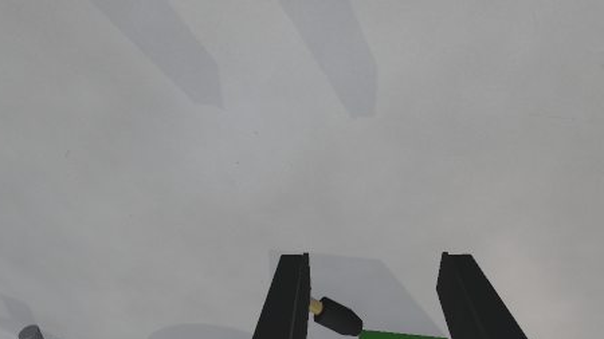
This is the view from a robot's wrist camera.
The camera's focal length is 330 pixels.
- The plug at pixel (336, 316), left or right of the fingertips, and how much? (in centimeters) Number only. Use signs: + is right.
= -1.2
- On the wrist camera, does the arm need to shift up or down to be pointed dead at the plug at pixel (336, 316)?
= down
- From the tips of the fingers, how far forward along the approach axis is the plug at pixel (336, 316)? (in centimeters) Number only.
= 2.6
